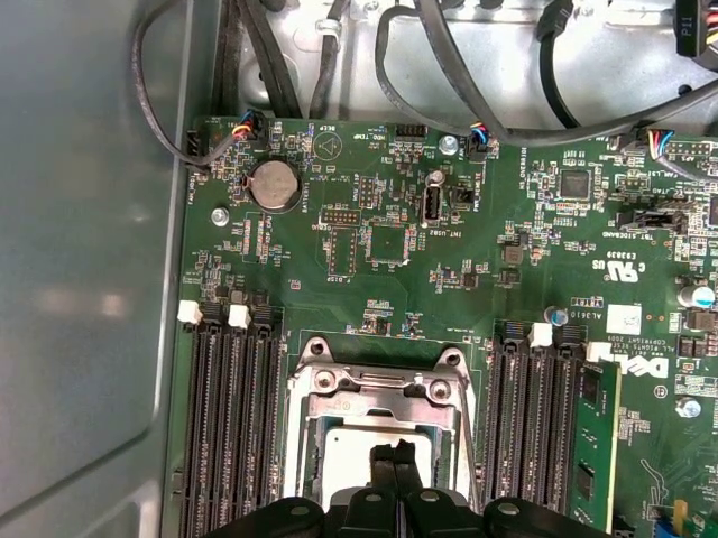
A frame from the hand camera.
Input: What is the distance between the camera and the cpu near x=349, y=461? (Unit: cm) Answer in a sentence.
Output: The cpu near x=349, y=461 lies at roughly 17.5 cm from the camera.
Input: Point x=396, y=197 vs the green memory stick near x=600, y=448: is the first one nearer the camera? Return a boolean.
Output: false
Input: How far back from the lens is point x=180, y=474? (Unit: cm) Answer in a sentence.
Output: The camera sees point x=180, y=474 at a depth of 18.8 cm.
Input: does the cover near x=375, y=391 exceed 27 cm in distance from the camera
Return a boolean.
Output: false
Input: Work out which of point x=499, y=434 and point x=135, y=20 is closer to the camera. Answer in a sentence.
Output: Of point x=499, y=434 and point x=135, y=20, the shallower in depth is point x=135, y=20.
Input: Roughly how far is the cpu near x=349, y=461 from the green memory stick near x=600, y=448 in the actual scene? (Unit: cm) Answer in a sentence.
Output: The distance separating the cpu near x=349, y=461 and the green memory stick near x=600, y=448 is roughly 9.1 cm.
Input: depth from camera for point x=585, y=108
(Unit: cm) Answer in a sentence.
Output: The scene depth at point x=585, y=108 is 19.2 cm.
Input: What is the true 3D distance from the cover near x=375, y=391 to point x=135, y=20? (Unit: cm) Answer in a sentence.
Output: The 3D distance between the cover near x=375, y=391 and point x=135, y=20 comes to 16.1 cm.
